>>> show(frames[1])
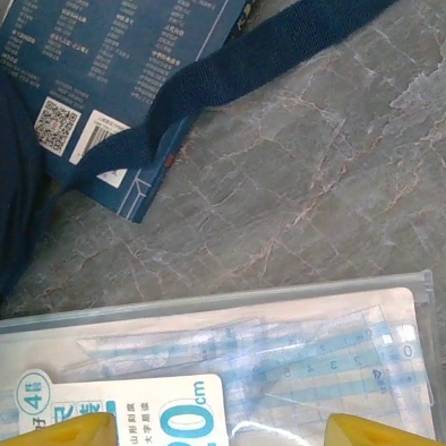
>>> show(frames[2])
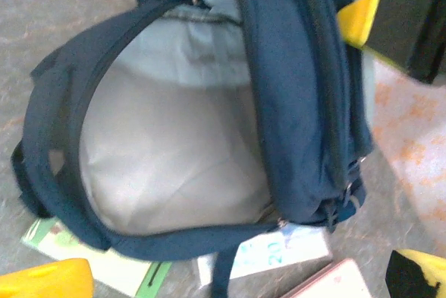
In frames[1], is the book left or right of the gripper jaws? left
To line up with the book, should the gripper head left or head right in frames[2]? left
